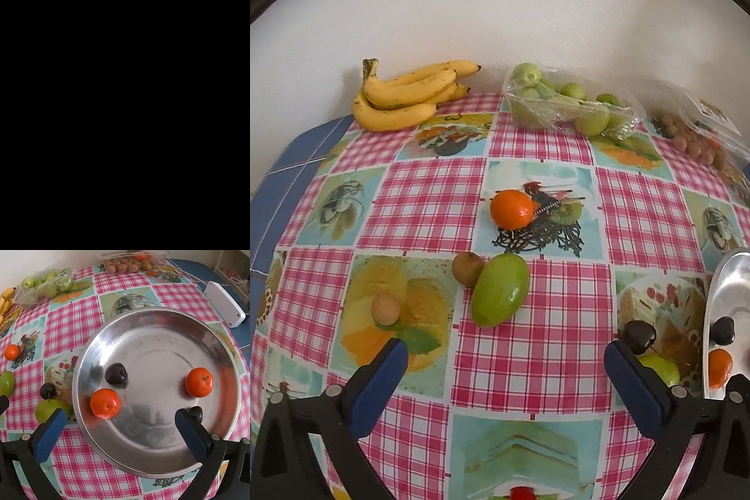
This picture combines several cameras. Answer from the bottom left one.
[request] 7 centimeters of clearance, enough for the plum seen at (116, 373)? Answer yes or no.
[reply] yes
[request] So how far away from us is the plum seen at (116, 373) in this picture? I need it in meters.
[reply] Relative to the camera, the plum seen at (116, 373) sits at a depth of 0.160 meters.
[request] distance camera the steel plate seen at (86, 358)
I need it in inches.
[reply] The distance from the camera to the steel plate seen at (86, 358) is 6.4 inches.
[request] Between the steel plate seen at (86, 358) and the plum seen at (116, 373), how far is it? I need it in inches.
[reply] The 3D distance between the plum seen at (116, 373) and the steel plate seen at (86, 358) comes to 1.7 inches.
